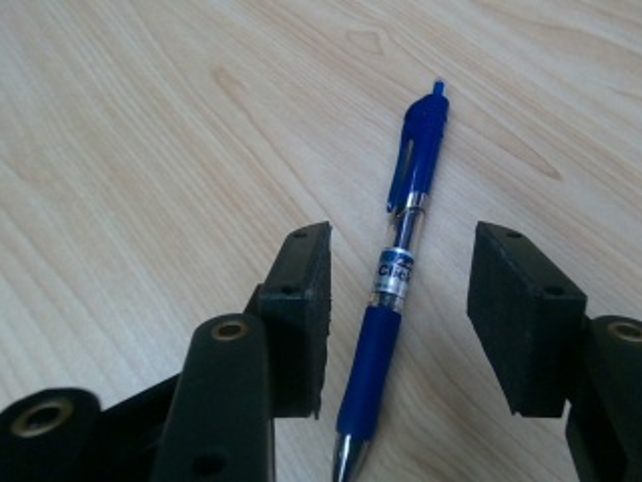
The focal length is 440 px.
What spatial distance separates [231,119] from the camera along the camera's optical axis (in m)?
0.19

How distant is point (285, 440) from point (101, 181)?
129 millimetres

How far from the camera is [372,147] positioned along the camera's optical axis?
6.75 inches

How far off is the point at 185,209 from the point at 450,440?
126 mm

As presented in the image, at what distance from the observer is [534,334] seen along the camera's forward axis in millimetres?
71

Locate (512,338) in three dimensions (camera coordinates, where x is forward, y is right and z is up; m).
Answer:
(0.078, 0.036, -0.018)

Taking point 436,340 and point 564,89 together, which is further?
point 564,89

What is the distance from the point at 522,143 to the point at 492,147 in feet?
0.04

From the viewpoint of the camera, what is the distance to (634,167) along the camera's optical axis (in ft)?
0.49

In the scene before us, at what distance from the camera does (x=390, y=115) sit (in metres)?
0.18

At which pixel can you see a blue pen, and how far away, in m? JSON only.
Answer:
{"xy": [396, 272], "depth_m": 0.140}

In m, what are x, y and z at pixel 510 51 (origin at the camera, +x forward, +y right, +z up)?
(0.178, 0.080, 0.080)

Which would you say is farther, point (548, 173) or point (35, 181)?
point (35, 181)

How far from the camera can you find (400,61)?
0.609ft

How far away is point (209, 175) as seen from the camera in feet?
0.59

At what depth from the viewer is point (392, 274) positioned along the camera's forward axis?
13.9 cm

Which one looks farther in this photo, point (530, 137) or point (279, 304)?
point (530, 137)

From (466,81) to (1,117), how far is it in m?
0.21
